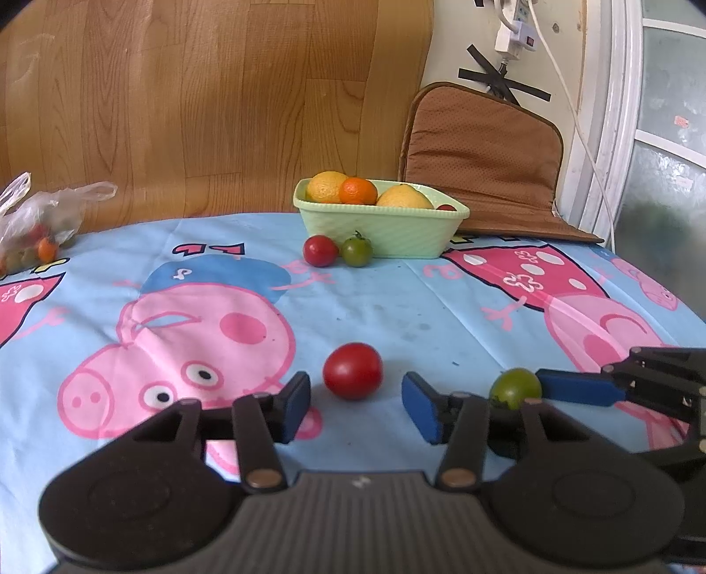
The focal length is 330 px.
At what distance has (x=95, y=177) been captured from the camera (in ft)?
1.164

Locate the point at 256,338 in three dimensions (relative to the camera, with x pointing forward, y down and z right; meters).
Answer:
(0.197, 0.021, -0.065)

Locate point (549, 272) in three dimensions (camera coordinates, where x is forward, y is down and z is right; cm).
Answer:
(32.9, -3.6, 21.3)

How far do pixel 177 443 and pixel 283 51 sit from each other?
47.0 cm

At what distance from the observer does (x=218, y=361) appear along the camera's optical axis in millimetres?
174

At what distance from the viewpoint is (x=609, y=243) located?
1.741 feet

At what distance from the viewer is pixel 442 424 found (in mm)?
103

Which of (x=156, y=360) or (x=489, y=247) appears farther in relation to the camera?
(x=489, y=247)

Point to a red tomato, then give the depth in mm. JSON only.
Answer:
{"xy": [321, 251], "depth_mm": 275}

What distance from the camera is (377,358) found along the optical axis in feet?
0.514

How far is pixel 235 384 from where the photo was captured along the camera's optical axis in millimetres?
162

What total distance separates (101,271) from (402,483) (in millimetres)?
331

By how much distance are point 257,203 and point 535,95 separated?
56.0 cm

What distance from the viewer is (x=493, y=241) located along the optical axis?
1.297 ft

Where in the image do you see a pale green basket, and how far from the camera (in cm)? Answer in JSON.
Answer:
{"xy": [380, 225], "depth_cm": 28.8}

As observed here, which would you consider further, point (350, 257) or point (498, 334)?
point (350, 257)

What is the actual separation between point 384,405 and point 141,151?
47.7 centimetres

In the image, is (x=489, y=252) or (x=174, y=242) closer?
(x=174, y=242)

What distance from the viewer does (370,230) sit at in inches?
11.42

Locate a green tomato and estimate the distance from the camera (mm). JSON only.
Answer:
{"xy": [356, 251], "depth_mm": 282}
